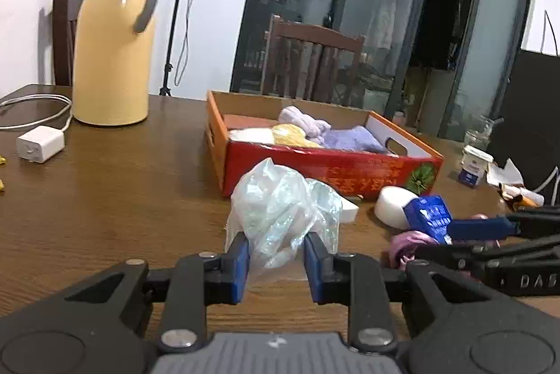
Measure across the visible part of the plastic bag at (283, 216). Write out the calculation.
Actual span ≈ 5.0 cm
Endpoints: (277, 278), (288, 167)
Span in pixels = √((288 - 277)² + (278 - 167)²) = 112 px
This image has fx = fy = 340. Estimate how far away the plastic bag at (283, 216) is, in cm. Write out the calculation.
Depth = focal length · actual span / span in pixels = 340 · 5.0 / 112 = 15.2 cm
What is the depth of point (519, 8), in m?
2.17
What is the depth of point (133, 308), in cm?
7.3
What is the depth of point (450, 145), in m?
0.84
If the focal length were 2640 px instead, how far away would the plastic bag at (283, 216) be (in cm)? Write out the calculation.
Depth = focal length · actual span / span in pixels = 2640 · 5.0 / 112 = 117.9 cm
